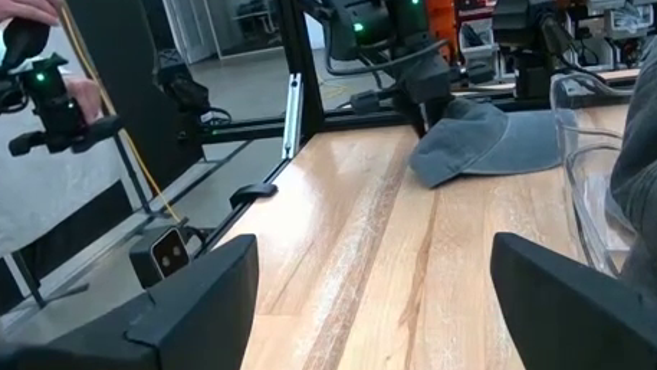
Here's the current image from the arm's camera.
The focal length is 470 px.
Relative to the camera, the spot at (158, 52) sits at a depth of 0.84 m.
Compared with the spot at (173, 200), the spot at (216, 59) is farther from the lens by 1.62 m.
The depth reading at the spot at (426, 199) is 0.52 m.
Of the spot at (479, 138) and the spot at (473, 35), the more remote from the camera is the spot at (473, 35).
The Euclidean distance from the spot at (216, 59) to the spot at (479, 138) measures 4.63 m.
